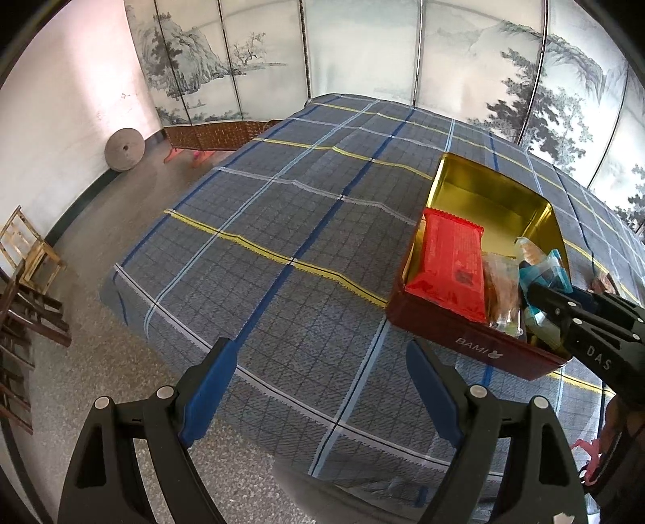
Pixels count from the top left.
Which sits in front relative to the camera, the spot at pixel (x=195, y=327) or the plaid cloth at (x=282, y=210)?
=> Pretty sure it's the spot at pixel (x=195, y=327).
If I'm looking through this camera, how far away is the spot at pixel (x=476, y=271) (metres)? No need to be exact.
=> That's 0.16 metres.
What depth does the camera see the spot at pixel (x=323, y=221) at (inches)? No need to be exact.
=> Around 11 inches.
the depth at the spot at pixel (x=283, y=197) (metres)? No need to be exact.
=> Around 0.29 metres.
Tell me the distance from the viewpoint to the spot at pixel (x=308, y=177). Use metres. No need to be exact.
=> Roughly 0.32 metres from the viewpoint.
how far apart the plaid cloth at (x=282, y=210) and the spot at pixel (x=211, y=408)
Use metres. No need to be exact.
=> They're about 0.24 metres apart.
